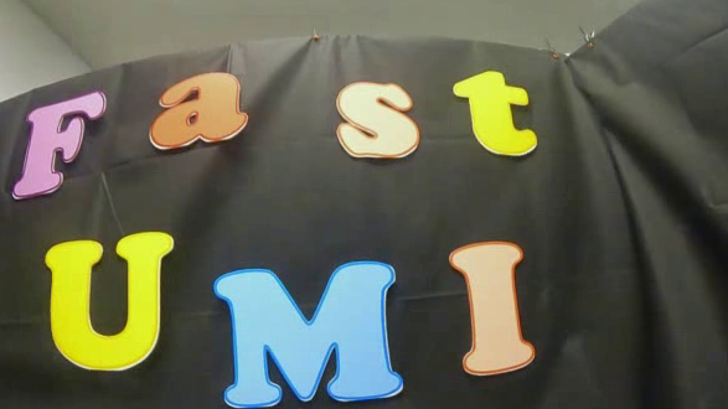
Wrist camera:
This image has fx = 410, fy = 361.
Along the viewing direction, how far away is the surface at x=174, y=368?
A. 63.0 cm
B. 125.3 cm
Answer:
A
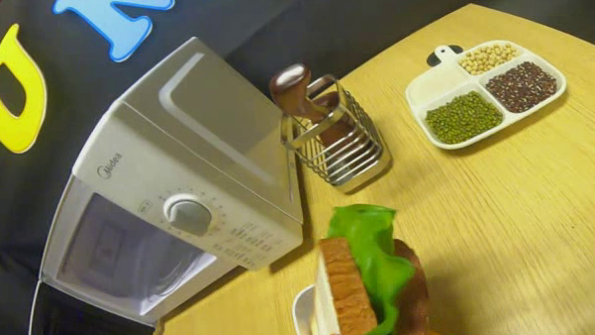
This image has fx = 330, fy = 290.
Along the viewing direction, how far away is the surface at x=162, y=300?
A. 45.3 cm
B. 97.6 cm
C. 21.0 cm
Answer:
A
